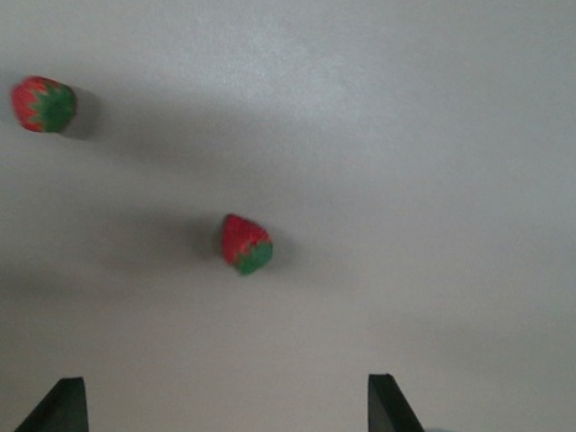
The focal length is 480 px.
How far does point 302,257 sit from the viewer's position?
0.33m

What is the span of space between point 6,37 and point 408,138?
25.5cm

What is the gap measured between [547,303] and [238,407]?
240mm

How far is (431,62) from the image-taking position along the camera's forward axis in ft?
1.01

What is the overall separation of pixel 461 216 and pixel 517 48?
114mm

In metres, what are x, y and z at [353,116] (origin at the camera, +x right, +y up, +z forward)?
(0.042, 0.064, 0.309)

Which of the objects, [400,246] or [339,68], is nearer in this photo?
[339,68]

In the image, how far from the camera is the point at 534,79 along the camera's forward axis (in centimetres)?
31.8

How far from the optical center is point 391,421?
12.3 centimetres

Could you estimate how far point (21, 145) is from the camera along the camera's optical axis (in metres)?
0.28

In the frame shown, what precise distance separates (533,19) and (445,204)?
0.13 m

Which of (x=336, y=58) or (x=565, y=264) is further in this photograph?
(x=565, y=264)

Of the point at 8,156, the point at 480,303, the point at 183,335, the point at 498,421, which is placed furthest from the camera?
the point at 498,421

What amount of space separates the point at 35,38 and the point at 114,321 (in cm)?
18.7

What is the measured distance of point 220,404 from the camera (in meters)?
0.35

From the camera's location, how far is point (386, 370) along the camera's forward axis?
0.36 metres

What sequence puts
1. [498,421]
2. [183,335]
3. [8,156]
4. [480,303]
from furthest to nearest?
[498,421] > [480,303] > [183,335] > [8,156]

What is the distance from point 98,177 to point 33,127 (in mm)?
50

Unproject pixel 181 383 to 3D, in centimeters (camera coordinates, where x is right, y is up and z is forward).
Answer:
(-7.6, -12.0, 33.8)

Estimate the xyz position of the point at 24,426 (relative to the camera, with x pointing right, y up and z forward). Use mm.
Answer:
(-67, -53, 116)

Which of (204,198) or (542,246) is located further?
(542,246)

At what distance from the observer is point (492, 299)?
0.35 metres

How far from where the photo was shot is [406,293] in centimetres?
34.4
